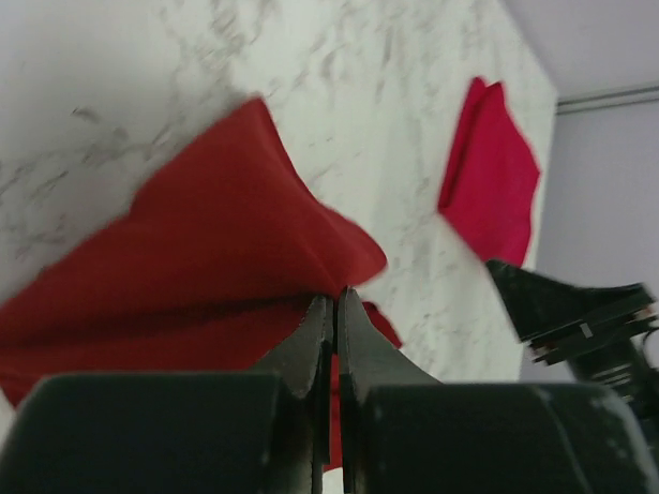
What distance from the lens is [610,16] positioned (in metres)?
0.604

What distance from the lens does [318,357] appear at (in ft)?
0.286

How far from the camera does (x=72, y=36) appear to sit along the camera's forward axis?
9.21 inches

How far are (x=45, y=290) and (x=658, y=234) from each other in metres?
0.869

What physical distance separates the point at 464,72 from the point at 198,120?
1.299 ft

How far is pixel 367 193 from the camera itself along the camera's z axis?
41.9 cm

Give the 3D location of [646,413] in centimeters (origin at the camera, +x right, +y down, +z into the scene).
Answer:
(24.0, 12.6, 30.8)

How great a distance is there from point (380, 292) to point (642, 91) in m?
0.689

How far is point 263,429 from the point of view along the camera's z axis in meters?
0.033

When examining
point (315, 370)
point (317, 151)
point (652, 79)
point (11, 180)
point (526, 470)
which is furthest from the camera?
point (652, 79)

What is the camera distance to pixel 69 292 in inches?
8.65

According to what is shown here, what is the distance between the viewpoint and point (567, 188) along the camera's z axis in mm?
823

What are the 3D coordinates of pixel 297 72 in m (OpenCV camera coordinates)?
(-0.026, -0.144, 0.347)

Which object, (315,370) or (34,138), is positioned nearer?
(315,370)

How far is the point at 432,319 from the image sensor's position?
523 millimetres

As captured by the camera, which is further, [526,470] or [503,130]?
[503,130]

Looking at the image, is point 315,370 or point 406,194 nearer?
point 315,370

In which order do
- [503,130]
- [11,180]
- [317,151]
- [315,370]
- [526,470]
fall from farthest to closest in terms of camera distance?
[503,130]
[317,151]
[11,180]
[315,370]
[526,470]

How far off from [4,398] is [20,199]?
0.104 m

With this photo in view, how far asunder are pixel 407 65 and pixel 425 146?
91 mm

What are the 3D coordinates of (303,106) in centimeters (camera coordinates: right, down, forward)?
(-2.2, -11.8, 35.4)

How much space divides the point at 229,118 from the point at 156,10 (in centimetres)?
7.7

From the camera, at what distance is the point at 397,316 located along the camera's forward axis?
0.467 meters
